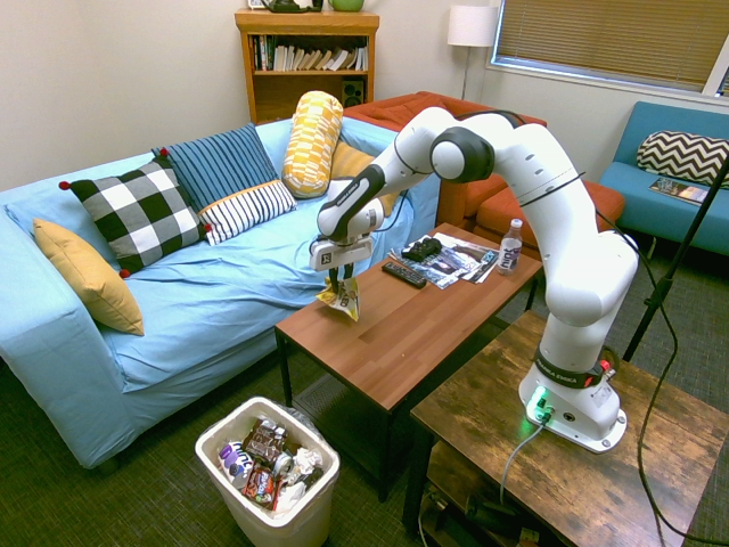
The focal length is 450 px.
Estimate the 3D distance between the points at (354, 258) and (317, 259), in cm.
12.9
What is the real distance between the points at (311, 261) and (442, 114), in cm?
54.8
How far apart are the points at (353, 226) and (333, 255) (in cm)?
18.8
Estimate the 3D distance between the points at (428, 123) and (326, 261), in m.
0.51
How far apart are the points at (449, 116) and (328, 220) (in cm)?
36.9
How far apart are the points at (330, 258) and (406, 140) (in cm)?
44.3
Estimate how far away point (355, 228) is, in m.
1.12
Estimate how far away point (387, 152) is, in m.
0.98
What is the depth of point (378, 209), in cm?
115.6
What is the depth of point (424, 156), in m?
0.93
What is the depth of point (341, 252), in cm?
128.6
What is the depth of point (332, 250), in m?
1.26
